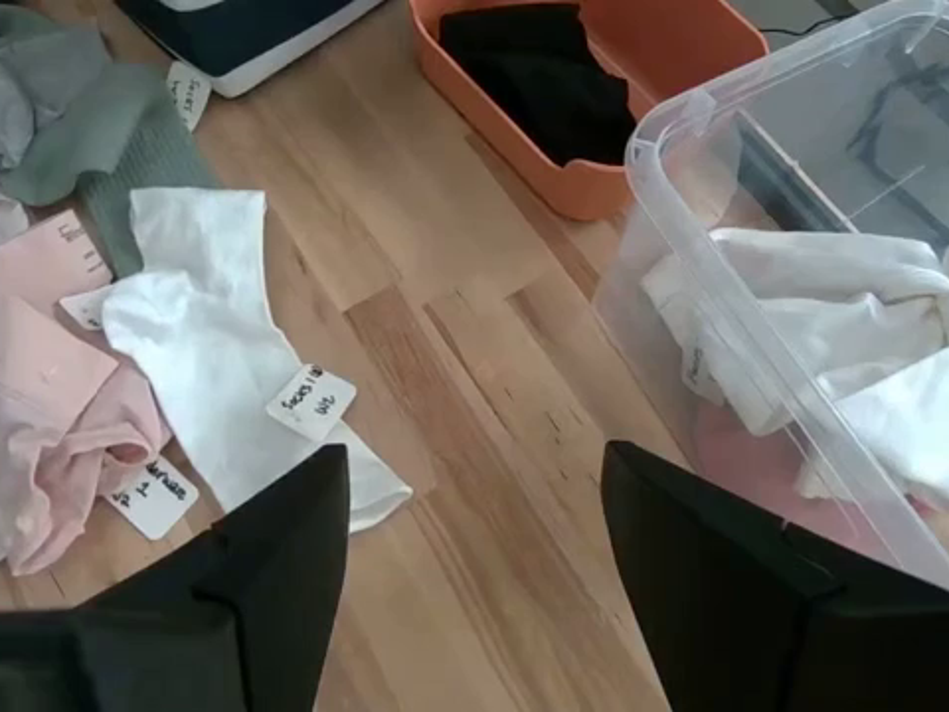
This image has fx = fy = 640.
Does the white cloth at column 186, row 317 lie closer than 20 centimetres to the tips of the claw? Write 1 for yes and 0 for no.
0
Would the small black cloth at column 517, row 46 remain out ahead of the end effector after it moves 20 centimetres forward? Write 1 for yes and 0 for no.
1
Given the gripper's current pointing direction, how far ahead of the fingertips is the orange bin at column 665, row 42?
36.5 centimetres
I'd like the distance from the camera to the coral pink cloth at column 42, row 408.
31.5 centimetres
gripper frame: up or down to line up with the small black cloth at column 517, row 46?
up
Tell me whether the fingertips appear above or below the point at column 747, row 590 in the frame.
above
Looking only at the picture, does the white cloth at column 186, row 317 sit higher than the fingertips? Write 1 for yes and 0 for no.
1
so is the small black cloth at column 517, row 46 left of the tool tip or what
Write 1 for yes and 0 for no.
0
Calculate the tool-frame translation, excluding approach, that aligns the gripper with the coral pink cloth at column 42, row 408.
20.1 centimetres to the left, 7.8 centimetres down
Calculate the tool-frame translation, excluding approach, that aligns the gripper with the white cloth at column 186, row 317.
14.8 centimetres to the left, 5.0 centimetres down
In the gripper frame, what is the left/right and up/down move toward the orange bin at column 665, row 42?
14.5 centimetres to the right, 10.3 centimetres up
